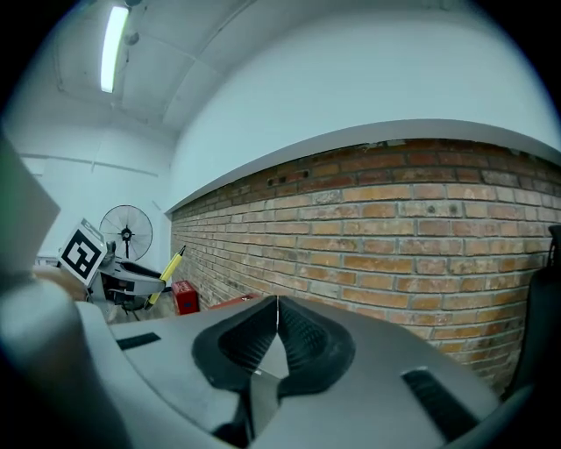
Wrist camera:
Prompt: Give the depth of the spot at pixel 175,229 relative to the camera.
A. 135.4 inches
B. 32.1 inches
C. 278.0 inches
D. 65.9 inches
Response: D

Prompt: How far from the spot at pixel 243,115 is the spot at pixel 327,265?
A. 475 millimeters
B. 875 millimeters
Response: B

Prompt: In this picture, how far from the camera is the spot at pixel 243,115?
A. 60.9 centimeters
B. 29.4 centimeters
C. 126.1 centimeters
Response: A

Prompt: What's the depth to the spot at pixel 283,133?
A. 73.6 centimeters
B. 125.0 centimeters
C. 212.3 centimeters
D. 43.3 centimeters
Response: D

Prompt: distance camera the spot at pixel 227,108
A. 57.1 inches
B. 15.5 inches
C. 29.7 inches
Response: C

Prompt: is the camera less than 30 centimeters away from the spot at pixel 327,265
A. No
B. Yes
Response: A

